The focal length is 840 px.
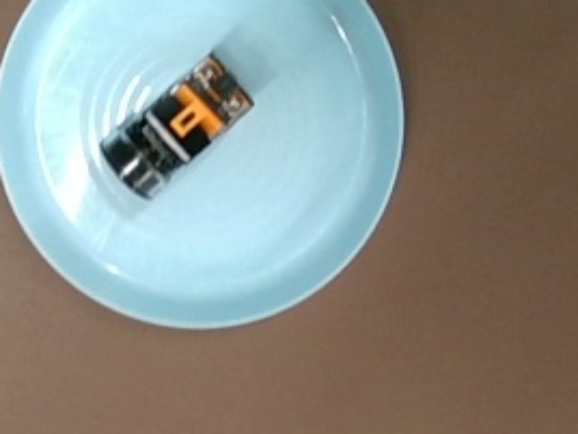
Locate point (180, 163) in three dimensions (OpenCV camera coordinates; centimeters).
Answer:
(-4.9, -2.3, 36.8)

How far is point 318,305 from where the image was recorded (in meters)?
0.419

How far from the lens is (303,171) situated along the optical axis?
39.9 centimetres

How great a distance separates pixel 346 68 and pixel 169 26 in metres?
0.082

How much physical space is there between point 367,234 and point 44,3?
0.586ft

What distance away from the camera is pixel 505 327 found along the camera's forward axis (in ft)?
1.405

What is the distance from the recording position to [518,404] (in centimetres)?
43.7

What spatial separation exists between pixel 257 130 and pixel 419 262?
0.103m

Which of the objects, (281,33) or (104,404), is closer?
(281,33)

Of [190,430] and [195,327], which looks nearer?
[195,327]

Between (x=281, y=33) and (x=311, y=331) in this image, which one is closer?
(x=281, y=33)

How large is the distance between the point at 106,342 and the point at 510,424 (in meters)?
0.212

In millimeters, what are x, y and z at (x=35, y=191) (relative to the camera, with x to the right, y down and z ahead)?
(-120, -12, 387)

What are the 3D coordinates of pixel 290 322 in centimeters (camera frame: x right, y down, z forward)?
(0.0, 5.3, 42.0)

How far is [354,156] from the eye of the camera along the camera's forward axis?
0.397 m

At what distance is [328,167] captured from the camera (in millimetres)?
399

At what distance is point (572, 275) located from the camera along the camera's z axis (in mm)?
425

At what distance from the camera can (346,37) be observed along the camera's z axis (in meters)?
0.384

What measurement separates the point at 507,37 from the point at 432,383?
0.560ft

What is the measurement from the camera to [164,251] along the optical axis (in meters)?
0.401
